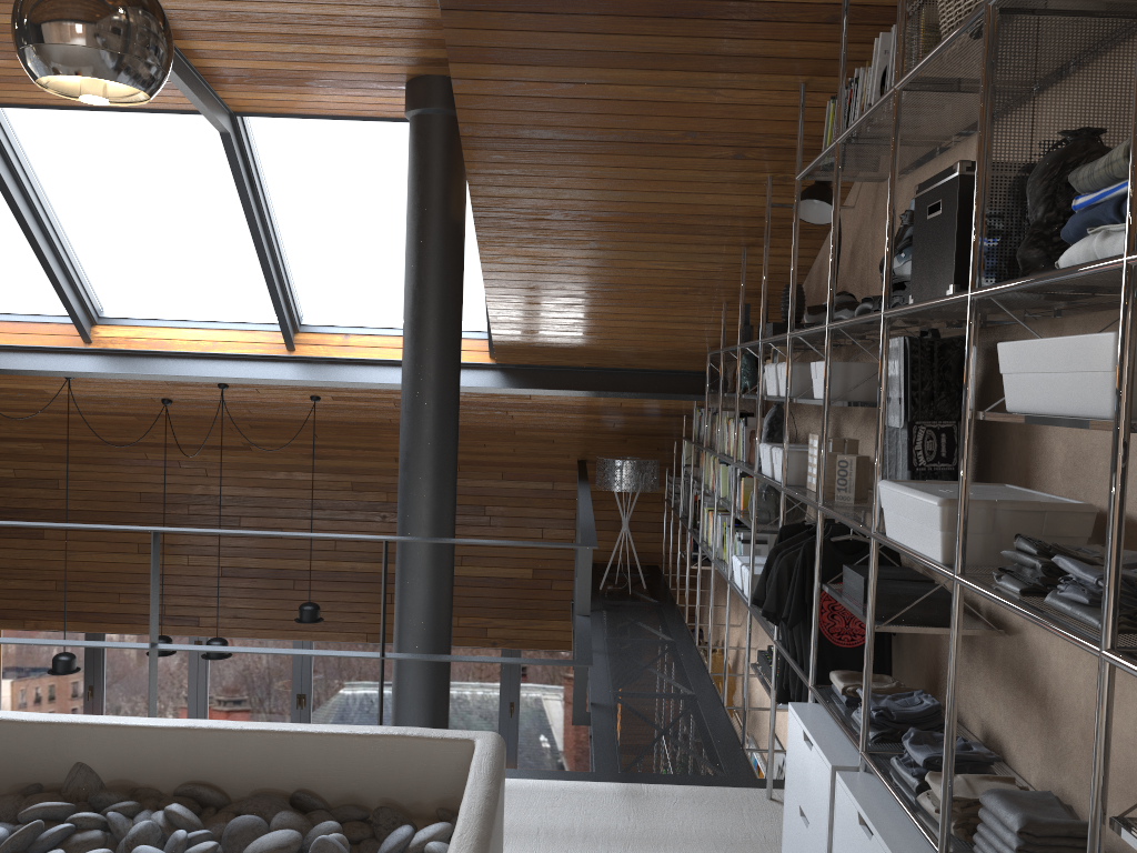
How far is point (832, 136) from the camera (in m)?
3.48
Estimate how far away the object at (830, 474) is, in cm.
335.5
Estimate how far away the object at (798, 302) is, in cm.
440.3
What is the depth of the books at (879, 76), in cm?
285.1
